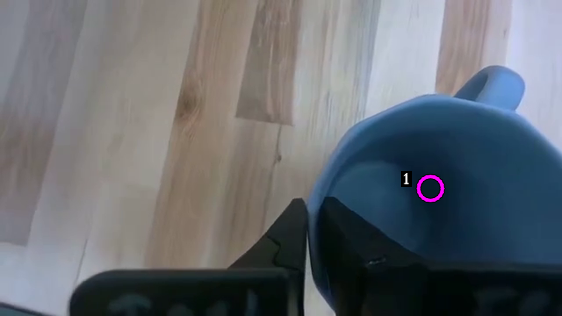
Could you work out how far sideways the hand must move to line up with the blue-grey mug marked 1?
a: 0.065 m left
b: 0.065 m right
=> b: 0.065 m right
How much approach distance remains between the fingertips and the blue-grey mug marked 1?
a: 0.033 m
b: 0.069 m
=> a: 0.033 m
